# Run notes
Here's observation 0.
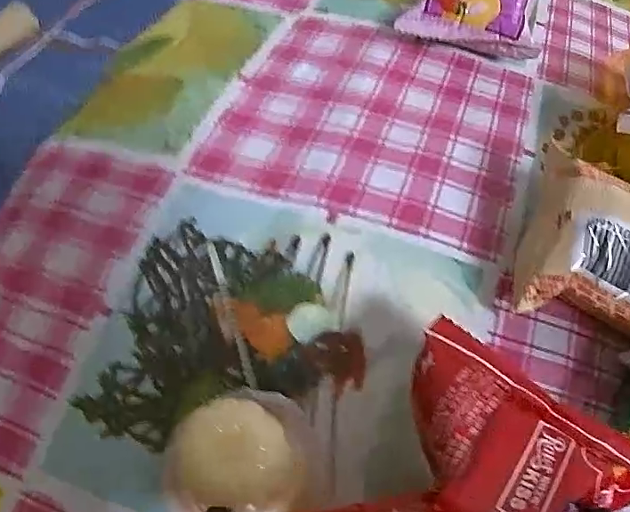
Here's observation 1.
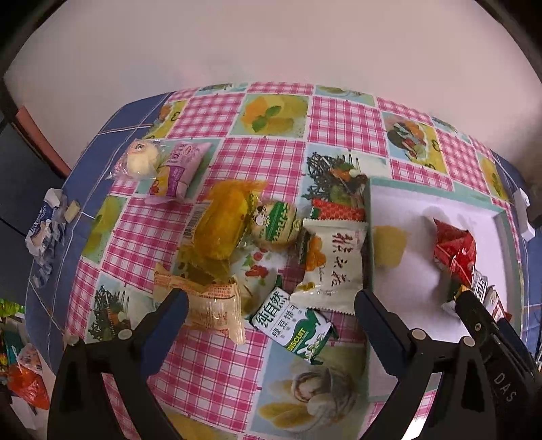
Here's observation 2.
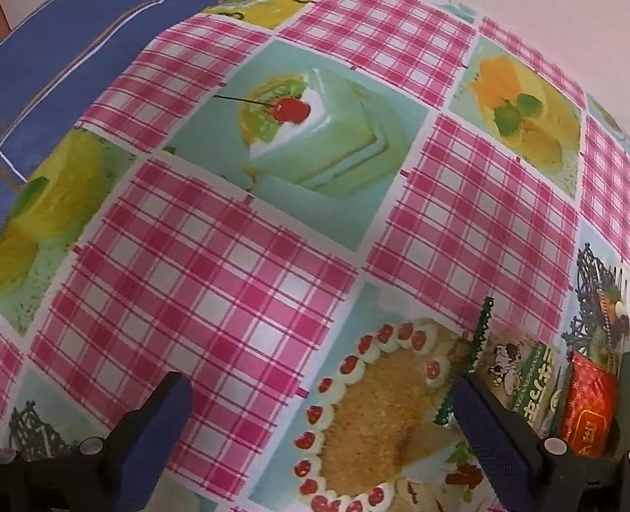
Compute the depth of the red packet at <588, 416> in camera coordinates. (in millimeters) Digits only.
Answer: 136
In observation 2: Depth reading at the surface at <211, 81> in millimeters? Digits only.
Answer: 179
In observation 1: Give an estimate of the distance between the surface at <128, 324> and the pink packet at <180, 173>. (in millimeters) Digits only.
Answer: 200
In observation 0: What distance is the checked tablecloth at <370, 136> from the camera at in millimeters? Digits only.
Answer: 220
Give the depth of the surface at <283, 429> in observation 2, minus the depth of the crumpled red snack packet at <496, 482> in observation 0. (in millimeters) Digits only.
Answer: 22
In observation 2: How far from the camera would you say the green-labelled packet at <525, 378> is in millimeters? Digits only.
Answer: 127
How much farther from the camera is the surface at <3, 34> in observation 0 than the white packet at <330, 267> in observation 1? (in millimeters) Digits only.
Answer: 91
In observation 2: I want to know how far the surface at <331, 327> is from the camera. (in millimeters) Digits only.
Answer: 145
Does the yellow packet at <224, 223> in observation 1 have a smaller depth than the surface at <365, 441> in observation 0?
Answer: No.
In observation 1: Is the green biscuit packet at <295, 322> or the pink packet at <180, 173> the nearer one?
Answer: green biscuit packet
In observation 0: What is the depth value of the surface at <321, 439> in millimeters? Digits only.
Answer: 153
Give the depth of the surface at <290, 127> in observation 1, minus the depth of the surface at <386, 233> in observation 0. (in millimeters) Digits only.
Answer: 95
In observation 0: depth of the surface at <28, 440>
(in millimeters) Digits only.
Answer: 148
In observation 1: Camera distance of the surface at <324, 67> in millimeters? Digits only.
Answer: 292
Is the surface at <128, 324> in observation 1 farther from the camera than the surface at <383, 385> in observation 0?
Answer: Yes.
